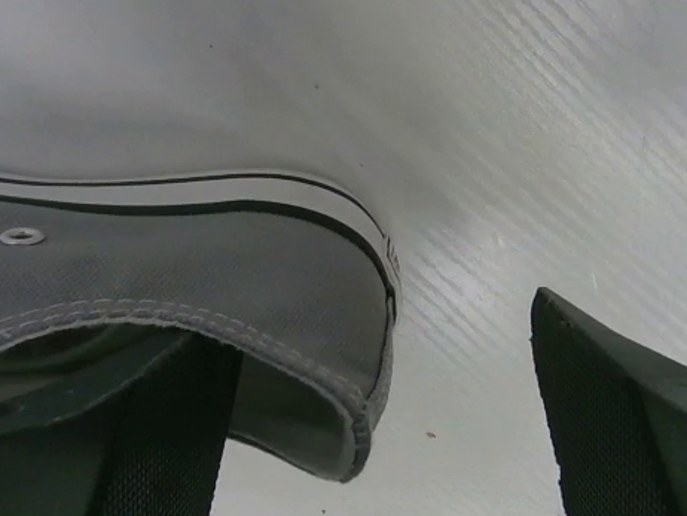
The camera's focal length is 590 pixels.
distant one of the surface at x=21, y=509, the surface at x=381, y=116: The surface at x=381, y=116.
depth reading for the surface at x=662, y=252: 0.175 meters.
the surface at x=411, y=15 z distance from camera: 0.152 meters.
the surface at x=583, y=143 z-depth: 0.163 meters.
